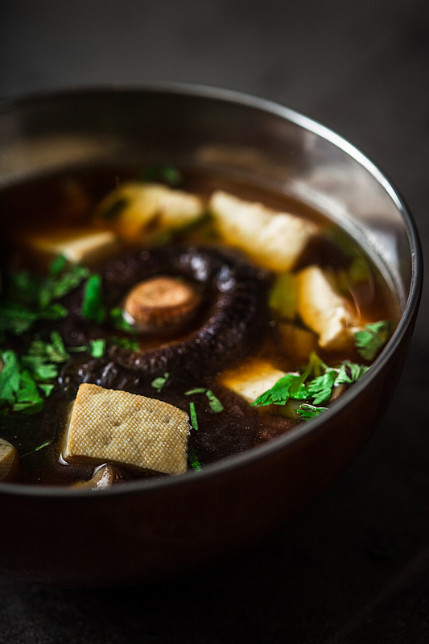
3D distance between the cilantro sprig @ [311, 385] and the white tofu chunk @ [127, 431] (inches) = 2.0
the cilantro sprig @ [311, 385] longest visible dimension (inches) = 1.2
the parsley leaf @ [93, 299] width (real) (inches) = 0.2
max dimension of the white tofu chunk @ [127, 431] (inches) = 1.1
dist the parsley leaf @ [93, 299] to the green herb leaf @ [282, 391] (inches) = 2.6
